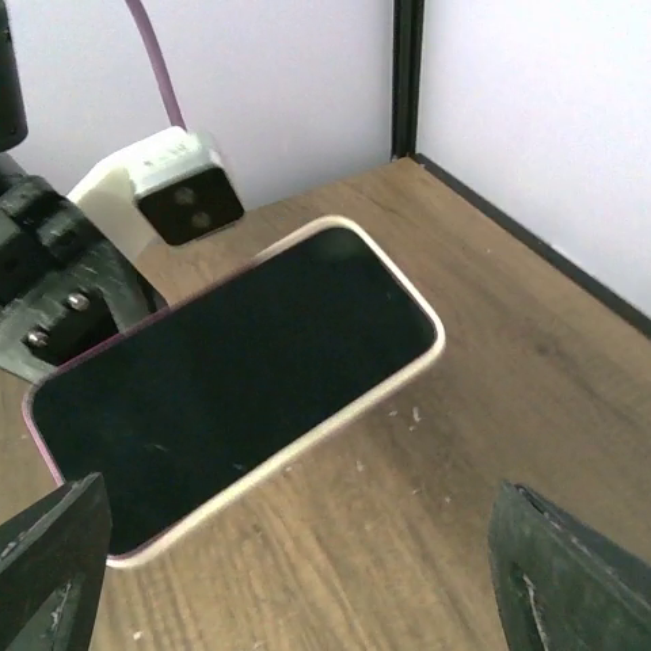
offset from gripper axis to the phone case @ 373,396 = right 2.5 cm / down 3.5 cm
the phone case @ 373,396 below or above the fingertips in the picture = above
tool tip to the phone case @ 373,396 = 10.3 cm
